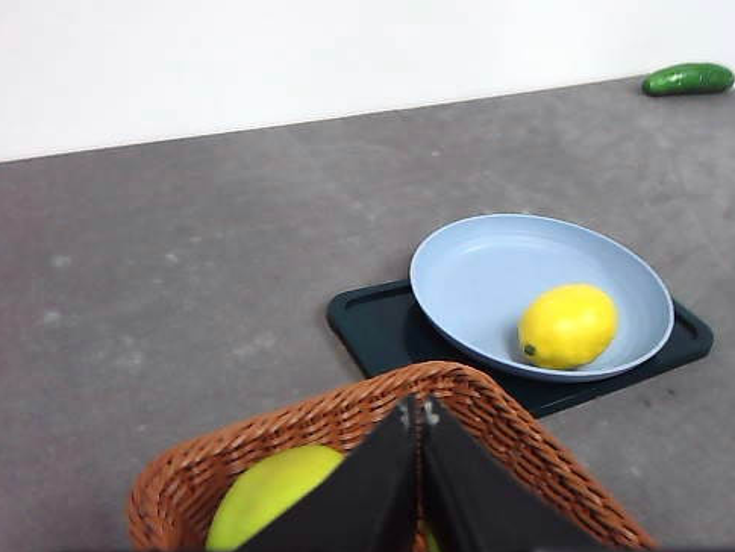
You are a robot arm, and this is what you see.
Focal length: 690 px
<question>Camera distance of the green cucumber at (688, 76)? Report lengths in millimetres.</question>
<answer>about 980 mm</answer>
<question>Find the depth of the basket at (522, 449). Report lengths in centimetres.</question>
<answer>about 35.4 cm</answer>
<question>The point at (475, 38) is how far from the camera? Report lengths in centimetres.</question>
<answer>about 87.3 cm</answer>
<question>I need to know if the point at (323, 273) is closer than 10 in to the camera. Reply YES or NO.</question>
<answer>NO</answer>
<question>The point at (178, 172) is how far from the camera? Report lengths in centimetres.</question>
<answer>about 70.9 cm</answer>
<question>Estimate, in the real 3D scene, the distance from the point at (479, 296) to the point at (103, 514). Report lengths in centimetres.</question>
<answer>about 31.2 cm</answer>
